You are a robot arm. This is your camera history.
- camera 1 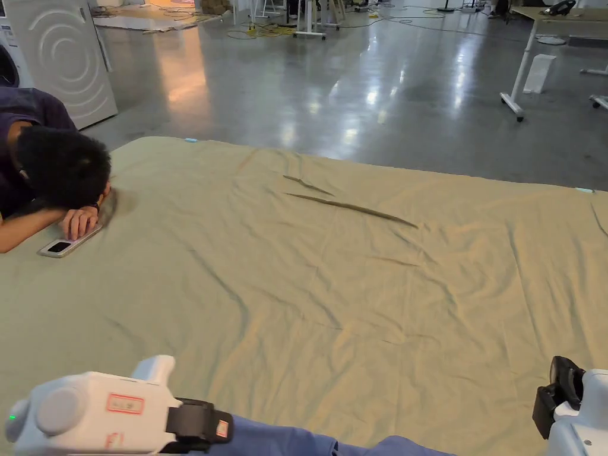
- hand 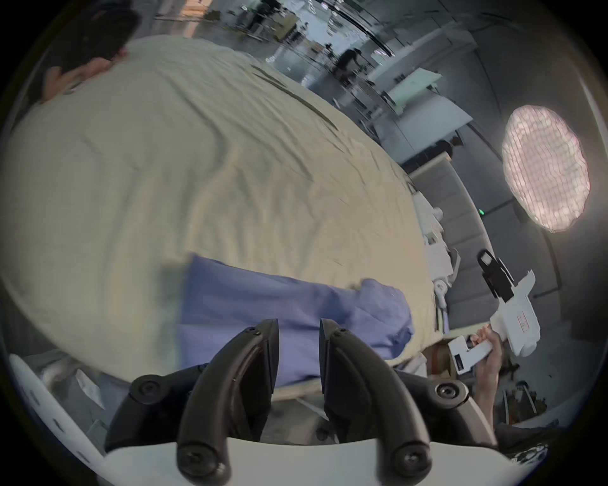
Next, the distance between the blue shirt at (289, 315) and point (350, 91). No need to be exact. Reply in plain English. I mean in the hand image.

Best guess: 377 centimetres.

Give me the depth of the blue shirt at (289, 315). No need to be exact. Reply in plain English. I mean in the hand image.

The blue shirt at (289, 315) sits about 21 centimetres away.

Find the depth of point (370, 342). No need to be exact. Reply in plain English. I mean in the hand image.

That's 26 centimetres.

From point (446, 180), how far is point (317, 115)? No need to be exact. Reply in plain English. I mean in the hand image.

It comes to 100 centimetres.

